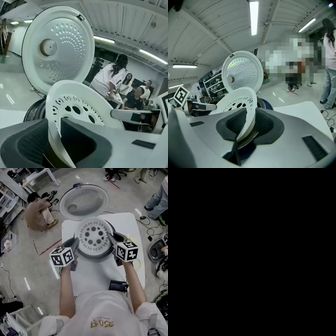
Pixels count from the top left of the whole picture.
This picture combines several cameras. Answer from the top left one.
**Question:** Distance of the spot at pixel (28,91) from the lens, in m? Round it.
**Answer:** 1.77

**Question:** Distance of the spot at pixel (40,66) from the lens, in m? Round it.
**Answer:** 0.18

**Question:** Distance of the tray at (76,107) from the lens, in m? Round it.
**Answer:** 0.18

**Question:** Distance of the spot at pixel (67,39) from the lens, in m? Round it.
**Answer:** 0.21

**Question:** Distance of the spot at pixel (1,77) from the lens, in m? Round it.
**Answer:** 1.53

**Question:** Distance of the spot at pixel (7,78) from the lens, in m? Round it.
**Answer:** 1.68

